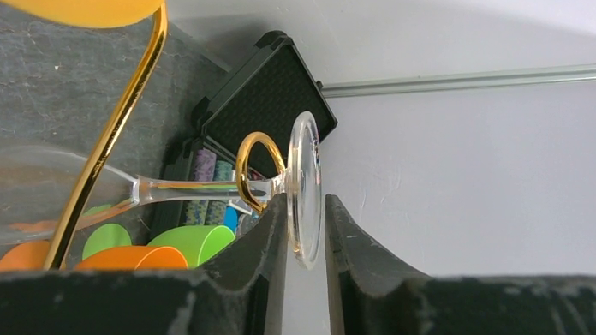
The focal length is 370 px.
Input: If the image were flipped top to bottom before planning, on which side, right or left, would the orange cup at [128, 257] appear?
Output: Left.
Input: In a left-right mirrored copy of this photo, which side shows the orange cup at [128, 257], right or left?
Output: Right.
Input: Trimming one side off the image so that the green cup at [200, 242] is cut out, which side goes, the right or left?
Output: Left.
